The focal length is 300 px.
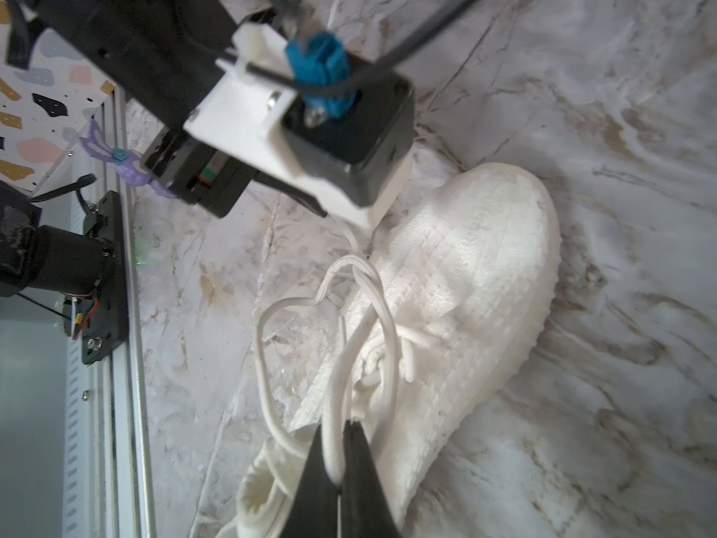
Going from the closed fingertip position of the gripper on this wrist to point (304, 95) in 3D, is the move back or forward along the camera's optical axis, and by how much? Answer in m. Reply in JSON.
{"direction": "back", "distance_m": 0.017}

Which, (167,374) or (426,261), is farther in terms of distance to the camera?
(167,374)

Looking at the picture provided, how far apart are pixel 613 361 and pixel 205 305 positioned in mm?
281

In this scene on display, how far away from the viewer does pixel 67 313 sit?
34.9 cm

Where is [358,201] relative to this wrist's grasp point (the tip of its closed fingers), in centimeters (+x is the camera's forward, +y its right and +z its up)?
(0.2, 0.5, 7.1)

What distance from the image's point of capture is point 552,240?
0.143 m

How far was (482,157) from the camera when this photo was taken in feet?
0.628

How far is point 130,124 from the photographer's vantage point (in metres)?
0.416

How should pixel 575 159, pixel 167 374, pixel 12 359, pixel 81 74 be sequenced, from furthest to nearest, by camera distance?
pixel 81 74, pixel 12 359, pixel 167 374, pixel 575 159

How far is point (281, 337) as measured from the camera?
8.76 inches

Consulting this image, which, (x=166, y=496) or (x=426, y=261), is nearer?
(x=426, y=261)

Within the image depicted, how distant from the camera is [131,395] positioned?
0.283m

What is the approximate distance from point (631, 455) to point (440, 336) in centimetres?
9.2

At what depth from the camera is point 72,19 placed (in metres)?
0.098

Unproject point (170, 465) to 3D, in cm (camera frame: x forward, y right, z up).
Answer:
(23.9, -15.5, -15.0)

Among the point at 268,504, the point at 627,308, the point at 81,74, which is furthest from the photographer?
the point at 81,74

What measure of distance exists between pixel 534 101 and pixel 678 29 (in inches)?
2.63

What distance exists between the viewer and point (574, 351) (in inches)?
5.96

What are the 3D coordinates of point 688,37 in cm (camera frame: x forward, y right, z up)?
(16.2, 16.6, 10.9)

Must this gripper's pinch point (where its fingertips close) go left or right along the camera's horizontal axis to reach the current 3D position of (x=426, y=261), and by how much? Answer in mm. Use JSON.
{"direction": "right", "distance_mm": 40}

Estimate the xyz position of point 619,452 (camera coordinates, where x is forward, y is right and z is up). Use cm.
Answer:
(13.7, 11.2, -7.3)

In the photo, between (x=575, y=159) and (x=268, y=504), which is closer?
(x=268, y=504)

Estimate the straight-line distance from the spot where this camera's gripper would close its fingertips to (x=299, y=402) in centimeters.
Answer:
11.9

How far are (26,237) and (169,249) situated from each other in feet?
0.400

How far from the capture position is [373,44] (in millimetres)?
250

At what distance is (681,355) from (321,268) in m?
0.189

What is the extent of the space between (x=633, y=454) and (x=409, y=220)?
138 mm
